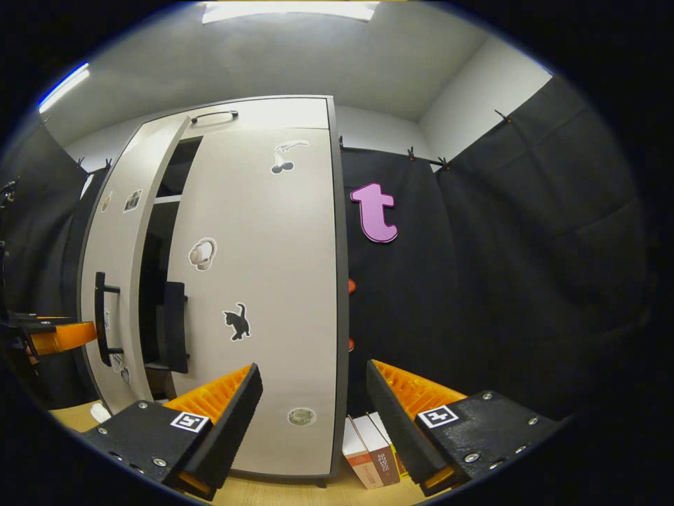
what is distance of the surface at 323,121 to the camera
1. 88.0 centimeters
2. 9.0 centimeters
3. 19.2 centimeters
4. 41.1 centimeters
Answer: 4. 41.1 centimeters
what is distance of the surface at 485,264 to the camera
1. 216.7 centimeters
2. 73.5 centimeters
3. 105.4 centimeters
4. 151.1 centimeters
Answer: 2. 73.5 centimeters
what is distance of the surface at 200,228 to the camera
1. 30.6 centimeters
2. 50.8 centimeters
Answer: 1. 30.6 centimeters
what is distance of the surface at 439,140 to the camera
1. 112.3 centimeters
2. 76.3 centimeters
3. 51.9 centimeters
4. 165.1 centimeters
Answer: 4. 165.1 centimeters
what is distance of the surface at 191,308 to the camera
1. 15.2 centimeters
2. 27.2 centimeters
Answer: 2. 27.2 centimeters
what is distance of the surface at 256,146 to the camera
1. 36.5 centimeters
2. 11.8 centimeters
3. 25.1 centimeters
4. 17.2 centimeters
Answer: 1. 36.5 centimeters
